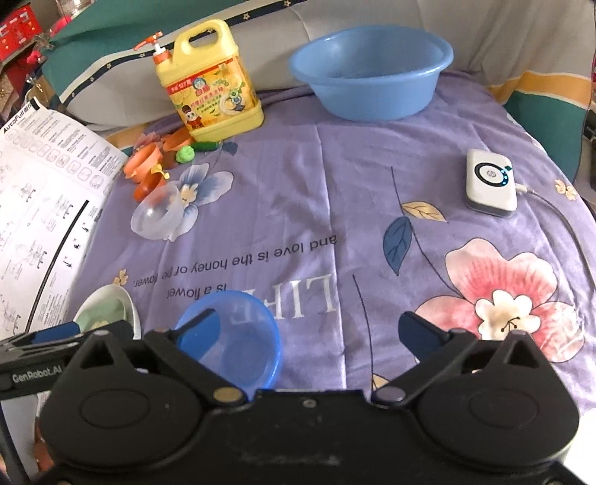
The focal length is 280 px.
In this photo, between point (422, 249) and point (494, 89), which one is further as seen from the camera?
point (494, 89)

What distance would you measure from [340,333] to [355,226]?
114mm

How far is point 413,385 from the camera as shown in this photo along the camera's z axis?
5.8 centimetres

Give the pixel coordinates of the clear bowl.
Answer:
(155, 216)

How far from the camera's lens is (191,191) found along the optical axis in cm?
41.5

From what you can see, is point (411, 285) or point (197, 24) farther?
point (197, 24)

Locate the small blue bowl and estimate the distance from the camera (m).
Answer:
(256, 343), 0.240 m

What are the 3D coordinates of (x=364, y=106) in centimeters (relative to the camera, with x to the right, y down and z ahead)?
(8.2, -20.3, 35.8)

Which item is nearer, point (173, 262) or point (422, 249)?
point (422, 249)

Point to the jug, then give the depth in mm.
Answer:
(212,81), 386 mm

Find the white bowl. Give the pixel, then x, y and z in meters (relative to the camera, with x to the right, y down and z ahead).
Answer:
(129, 302), at (-0.219, 0.068, 0.285)

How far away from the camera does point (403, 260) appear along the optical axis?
0.25 meters

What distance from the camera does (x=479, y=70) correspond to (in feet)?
1.39

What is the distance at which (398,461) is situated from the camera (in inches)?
1.42

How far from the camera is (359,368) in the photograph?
0.21m

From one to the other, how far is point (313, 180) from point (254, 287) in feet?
0.52

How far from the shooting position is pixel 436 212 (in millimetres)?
269

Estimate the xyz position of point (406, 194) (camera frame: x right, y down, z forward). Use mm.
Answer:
(111, -59, 295)

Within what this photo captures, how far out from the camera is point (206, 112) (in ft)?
1.42

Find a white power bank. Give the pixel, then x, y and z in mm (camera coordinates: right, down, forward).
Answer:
[490, 182], at (201, -71, 252)

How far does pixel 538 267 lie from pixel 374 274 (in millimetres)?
171

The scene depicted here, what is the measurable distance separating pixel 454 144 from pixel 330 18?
367 millimetres
